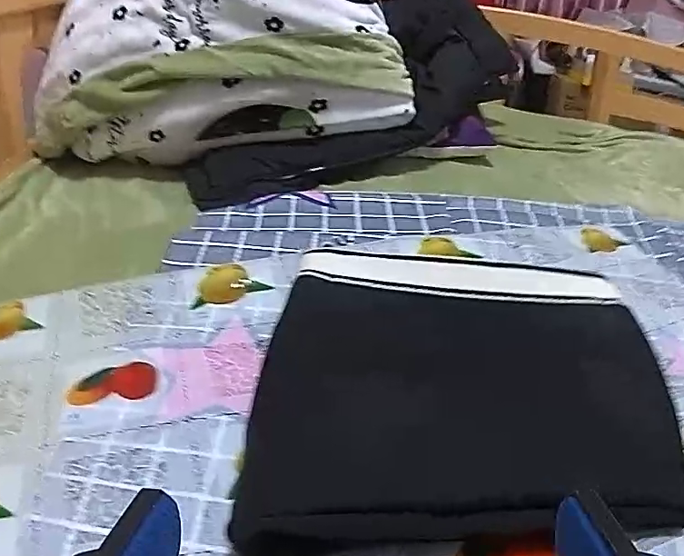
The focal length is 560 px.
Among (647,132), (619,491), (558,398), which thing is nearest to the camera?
(619,491)

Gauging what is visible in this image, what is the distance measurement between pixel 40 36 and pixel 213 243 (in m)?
0.627

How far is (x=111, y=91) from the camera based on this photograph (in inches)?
30.18

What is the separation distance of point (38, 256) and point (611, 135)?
1131 mm

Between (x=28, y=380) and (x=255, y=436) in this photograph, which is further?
(x=28, y=380)

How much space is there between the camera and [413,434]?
352 millimetres

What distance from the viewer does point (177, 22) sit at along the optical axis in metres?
0.747

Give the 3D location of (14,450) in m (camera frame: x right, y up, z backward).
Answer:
(-0.256, -0.125, -0.366)

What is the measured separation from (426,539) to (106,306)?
0.393 meters

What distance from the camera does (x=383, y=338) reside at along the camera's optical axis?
433mm

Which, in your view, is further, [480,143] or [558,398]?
[480,143]

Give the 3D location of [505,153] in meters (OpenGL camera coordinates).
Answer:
(0.300, 0.236, -0.995)

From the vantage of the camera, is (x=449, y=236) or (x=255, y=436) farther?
(x=449, y=236)

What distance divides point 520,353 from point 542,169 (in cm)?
62.3

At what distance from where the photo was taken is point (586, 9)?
7.457 feet

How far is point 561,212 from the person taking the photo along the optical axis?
0.768 metres

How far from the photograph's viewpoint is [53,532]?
1.007ft

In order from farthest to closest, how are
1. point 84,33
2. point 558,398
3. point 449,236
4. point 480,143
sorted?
1. point 480,143
2. point 84,33
3. point 449,236
4. point 558,398

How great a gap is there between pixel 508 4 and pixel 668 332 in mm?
2230

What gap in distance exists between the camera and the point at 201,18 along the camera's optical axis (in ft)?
2.439

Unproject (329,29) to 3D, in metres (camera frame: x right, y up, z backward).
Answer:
(-0.021, 0.361, -0.755)

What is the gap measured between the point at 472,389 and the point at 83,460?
291 millimetres

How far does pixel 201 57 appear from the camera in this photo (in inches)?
29.42
